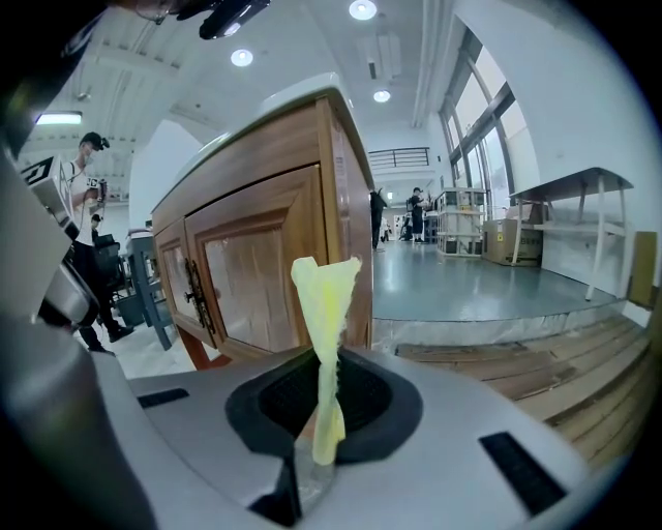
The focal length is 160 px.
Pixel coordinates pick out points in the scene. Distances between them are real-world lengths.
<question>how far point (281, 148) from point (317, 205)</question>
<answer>0.07 m or so.</answer>
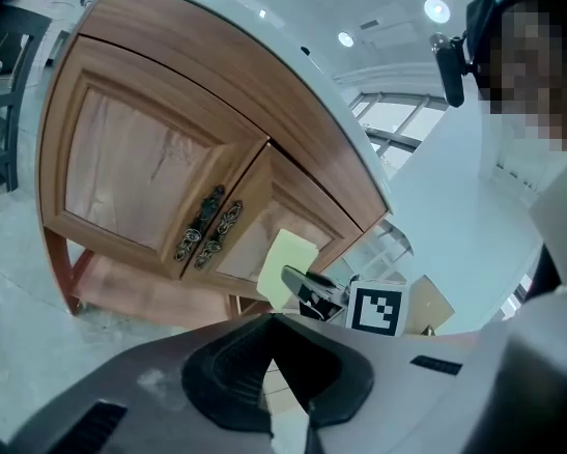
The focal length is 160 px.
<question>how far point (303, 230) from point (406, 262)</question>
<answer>2.16 m or so.</answer>
